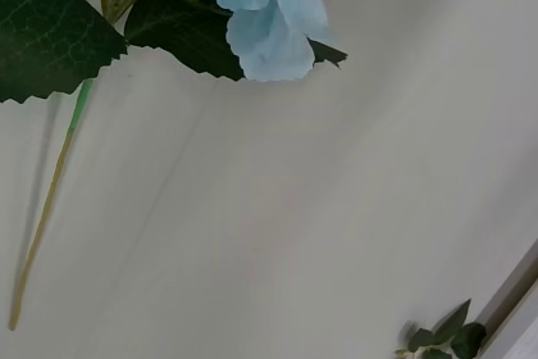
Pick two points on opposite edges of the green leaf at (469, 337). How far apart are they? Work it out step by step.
Real span ≈ 4.3 cm
Edge pixels: (459, 357), (477, 322)
Apparent span = √((477 − 459)² + (357 − 322)²) = 39 px
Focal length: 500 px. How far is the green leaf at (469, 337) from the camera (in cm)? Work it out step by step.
Distance from the camera = focal length × real span / apparent span = 500 × 4.3 / 39 = 55.1 cm
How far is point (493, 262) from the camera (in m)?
0.49
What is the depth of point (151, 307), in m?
0.32
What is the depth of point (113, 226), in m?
0.28
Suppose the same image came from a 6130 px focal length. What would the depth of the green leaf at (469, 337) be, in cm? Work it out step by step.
Distance from the camera = focal length × real span / apparent span = 6130 × 4.3 / 39 = 675.9 cm
